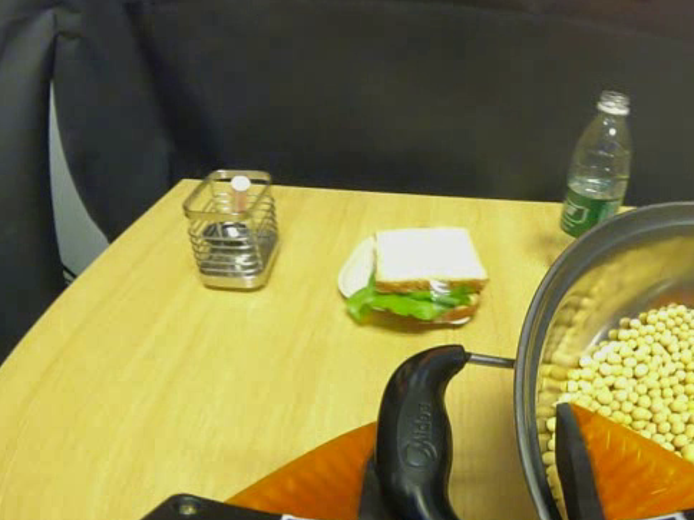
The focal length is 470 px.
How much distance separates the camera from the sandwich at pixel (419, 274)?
42.5cm.
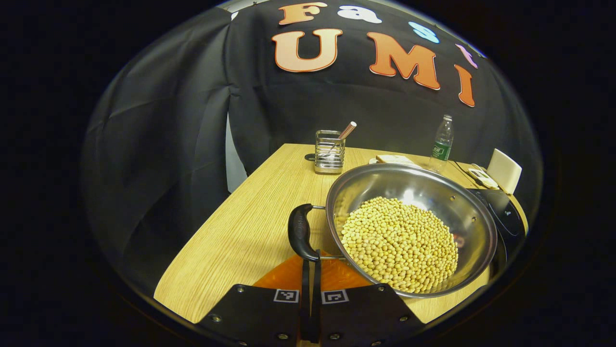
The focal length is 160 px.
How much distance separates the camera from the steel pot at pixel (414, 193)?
26.3cm.
